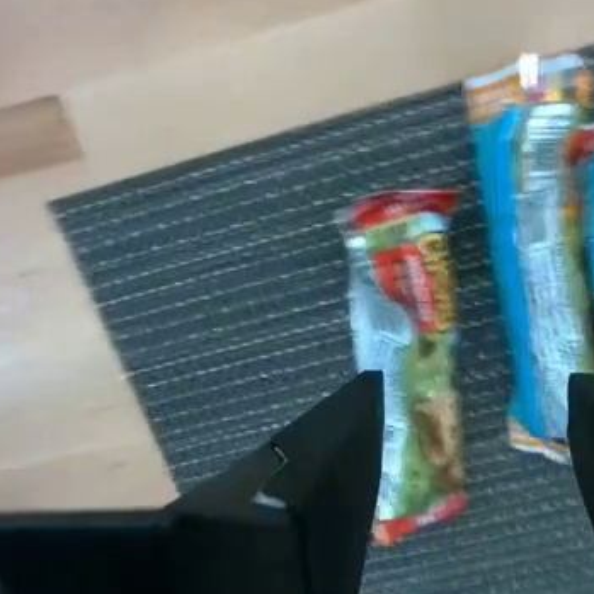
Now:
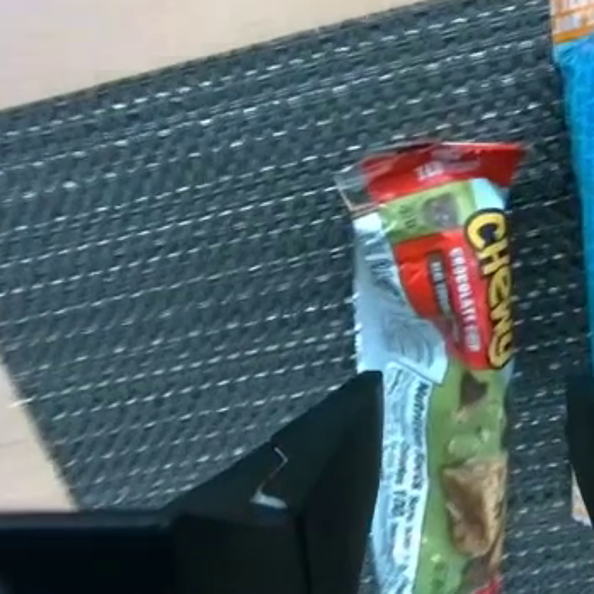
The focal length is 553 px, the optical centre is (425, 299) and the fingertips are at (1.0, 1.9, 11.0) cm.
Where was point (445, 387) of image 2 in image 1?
[410, 348]
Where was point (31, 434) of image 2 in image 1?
[132, 398]
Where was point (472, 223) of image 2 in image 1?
[420, 240]
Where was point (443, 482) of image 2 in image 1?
[414, 414]
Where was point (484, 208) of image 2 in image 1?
[429, 230]
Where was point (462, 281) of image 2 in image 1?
[416, 277]
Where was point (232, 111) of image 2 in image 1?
[268, 175]
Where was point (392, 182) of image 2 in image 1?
[369, 217]
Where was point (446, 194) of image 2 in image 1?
[403, 223]
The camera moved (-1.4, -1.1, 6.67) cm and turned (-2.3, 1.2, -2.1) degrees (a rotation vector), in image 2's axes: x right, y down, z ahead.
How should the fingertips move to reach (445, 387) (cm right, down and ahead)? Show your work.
In image 1: (410, 348)
Lens distortion: small
Corrected for the turn = (410, 348) rotated by (2.3, -1.2, 2.1) degrees = (397, 325)
Disparity in y = 325 - 387 = -62 px
Pixels from centre = 325 - 299 = 26 px
Depth = (focal length * move down - pixels from centre * move ahead) / disparity = (553 * (-1.1) - 26 * 6.67) / (-62) = (-608.3 - 173.42) / (-62) = -781.72 / (-62) = 12.6 cm
Right of the camera = (x - centre x) * depth / focal length = (445 - 425) * 12.6 / 553 = 0.5 cm
Down from the camera = (y - centre y) * depth / focal length = (387 - 299) * 12.6 / 553 = 2.0 cm
Offset = (right, down, depth) - fingertips = (0.5, 2.0, 12.6) - (1.0, 1.9, 11.0) = (-0.5, 0.1, 1.6) cm
If I closed now, would that point be between the fingertips? no
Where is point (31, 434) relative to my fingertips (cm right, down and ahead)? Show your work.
In image 1: (132, 398)
Lens distortion: small
Corrected for the turn = (132, 398) rotated by (2.3, -1.2, 2.1) degrees = (116, 365)
Disparity in x = 116 - 31 = 85 px
Pixels from centre = 116 - 425 = -309 px
Depth = (focal length * move right - pixels from centre * move ahead) / disparity = (553 * (-1.4) - (-309) * 6.67) / 85 = (-774.2 - (-2061.03)) / 85 = 1286.83 / 85 = 15.1 cm
Right of the camera: about -10.9 cm
Down from the camera: about 3.8 cm
Offset = (right, down, depth) - fingertips = (-10.9, 3.8, 15.1) - (1.0, 1.9, 11.0) = (-11.9, 1.9, 4.1) cm
If I closed now, would that point be between the fingertips? no
